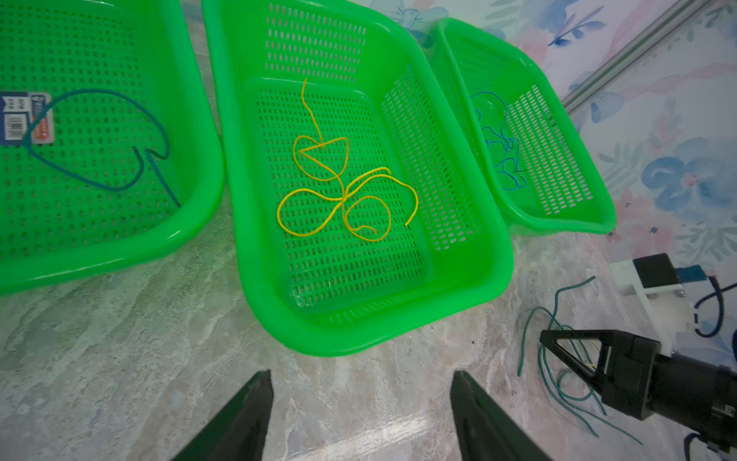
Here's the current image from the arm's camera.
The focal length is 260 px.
z offset the surface at (592, 283) from the surface at (418, 435) = 21.1 centimetres
z offset the surface at (307, 273) from the surface at (294, 337) = 11.4 centimetres
z offset the surface at (565, 22) from the surface at (640, 396) = 25.4 centimetres
viewer distance to the surface at (552, 47) = 52.9 centimetres
